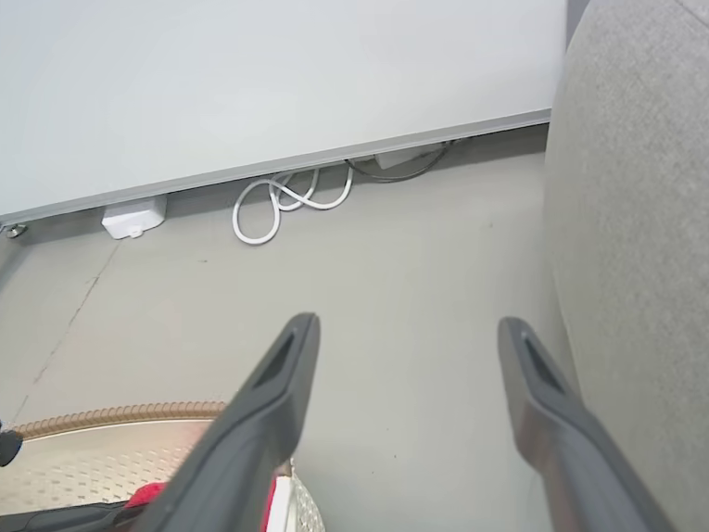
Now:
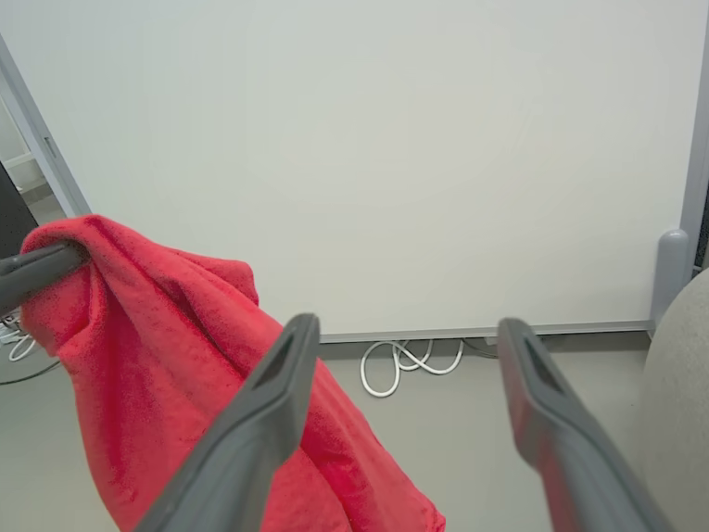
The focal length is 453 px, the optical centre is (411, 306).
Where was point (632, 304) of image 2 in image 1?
[543, 87]
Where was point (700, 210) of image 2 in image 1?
out of view
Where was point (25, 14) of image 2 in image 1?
out of view
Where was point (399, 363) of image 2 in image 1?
[279, 204]
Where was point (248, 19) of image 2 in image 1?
out of view
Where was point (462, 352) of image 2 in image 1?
[352, 180]
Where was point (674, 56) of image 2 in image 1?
out of view
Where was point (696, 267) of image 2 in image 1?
hidden
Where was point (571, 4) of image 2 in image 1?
out of view
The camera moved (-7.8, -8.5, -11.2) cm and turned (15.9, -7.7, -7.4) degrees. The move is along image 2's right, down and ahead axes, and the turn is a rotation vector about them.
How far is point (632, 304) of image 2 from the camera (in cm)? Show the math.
In image 1: (543, 87)
Lens distortion: small
Corrected for the turn = (543, 87) rotated by (-15.9, 7.7, 7.4) degrees = (617, 241)
Disparity in y = 241 − 304 = -63 px
Pixels from centre = 241 − 306 = -65 px
Depth = (focal length × move down − pixels from centre × move ahead) ÷ disparity = (453 × (-8.5) − (-65) × (-11.2)) ÷ (-63) = (-3850.5 − 728) ÷ (-63) = -4578.5 ÷ (-63) = 72.7 cm
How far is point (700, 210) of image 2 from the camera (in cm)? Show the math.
In image 1: out of view, so can't triangulate
Depth by eye ≈ 63.2 cm
